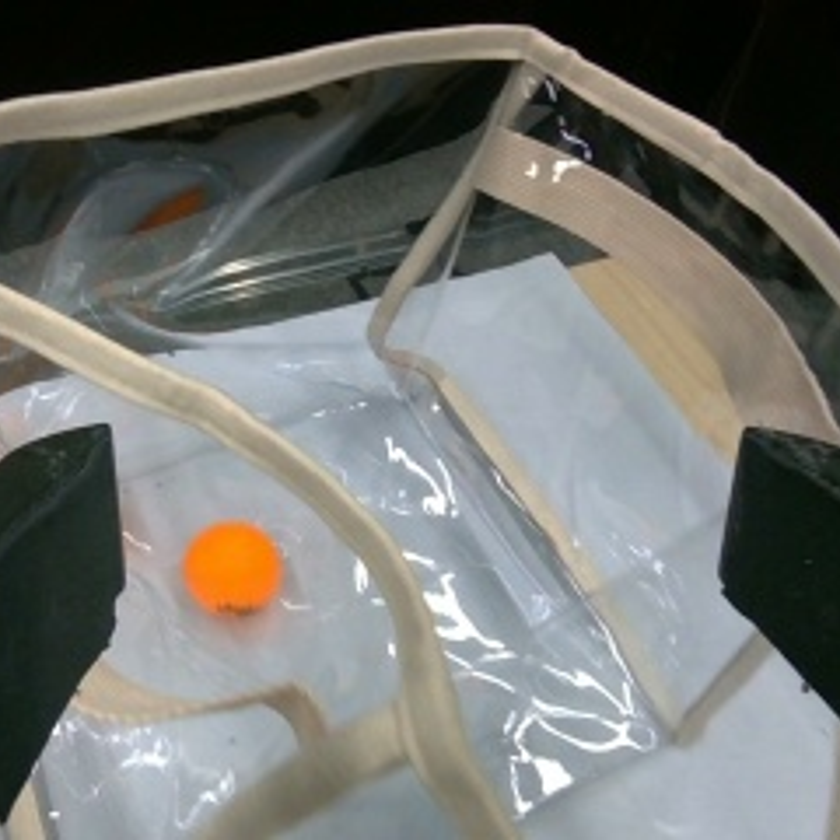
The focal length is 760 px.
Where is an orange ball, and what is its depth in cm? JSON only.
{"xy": [232, 558], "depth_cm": 30.5}
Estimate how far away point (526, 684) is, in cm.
31.6
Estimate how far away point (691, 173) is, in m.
0.250
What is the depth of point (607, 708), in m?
0.313
